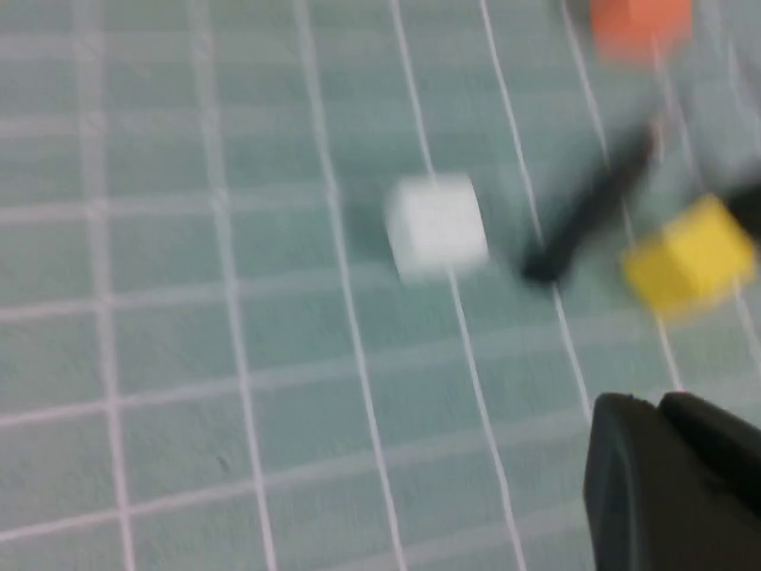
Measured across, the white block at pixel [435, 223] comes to 42 millimetres.
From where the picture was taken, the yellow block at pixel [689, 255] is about 324 millimetres away.
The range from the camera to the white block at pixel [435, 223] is 310 millimetres.
